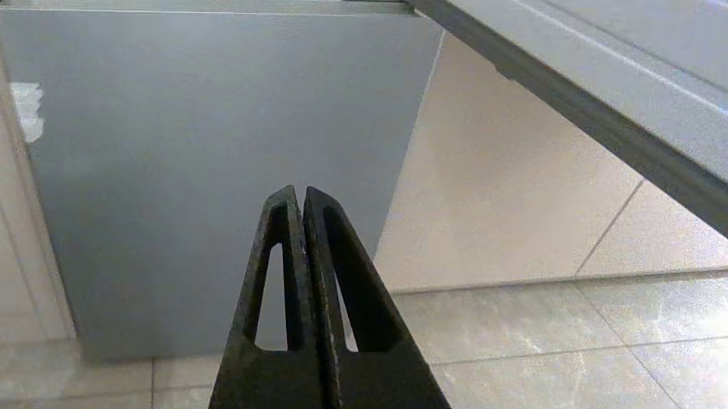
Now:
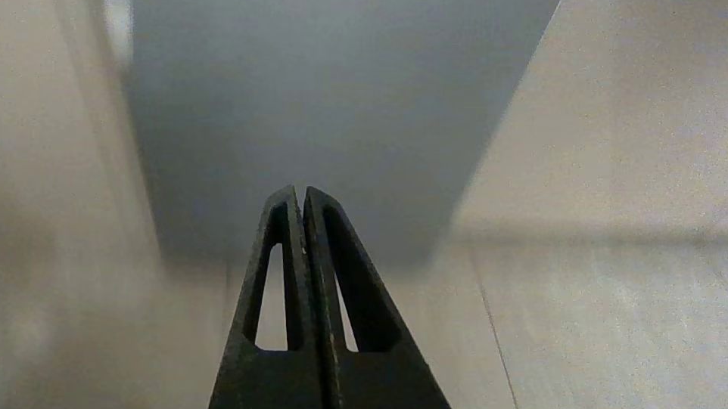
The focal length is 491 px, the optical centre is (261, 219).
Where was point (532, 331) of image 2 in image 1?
[453, 380]
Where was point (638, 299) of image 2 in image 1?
[539, 338]
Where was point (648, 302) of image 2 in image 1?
[548, 341]
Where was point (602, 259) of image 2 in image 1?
[503, 305]
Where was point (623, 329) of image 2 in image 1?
[531, 368]
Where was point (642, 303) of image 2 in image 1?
[542, 342]
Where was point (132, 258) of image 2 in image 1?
[46, 348]
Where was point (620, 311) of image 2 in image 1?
[526, 352]
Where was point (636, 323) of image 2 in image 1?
[540, 362]
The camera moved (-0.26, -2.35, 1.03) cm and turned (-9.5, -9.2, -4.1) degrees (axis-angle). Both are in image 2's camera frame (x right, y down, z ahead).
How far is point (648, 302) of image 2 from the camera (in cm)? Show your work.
In image 1: (548, 341)
Lens distortion: small
Corrected for the turn = (548, 341) rotated by (9.5, 9.2, 4.1) degrees = (646, 291)
Disparity in y = 291 − 302 = -11 px
Pixels from centre = 291 − 219 = 72 px
Depth = (focal length × move down − pixels from centre × move ahead) ÷ disparity = (491 × (-2.35) − 72 × 1.03) ÷ (-11) = (-1153.85 − 74.16) ÷ (-11) = -1228.01 ÷ (-11) = 111.6 cm
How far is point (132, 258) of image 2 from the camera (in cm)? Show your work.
In image 1: (46, 348)
Lens distortion: small
Corrected for the turn = (46, 348) rotated by (9.5, 9.2, 4.1) degrees = (134, 248)
Disparity in y = 248 − 258 = -10 px
Pixels from centre = 248 − 219 = 29 px
Depth = (focal length × move down − pixels from centre × move ahead) ÷ disparity = (491 × (-2.35) − 29 × 1.03) ÷ (-10) = (-1153.85 − 29.87) ÷ (-10) = -1183.72 ÷ (-10) = 118.4 cm
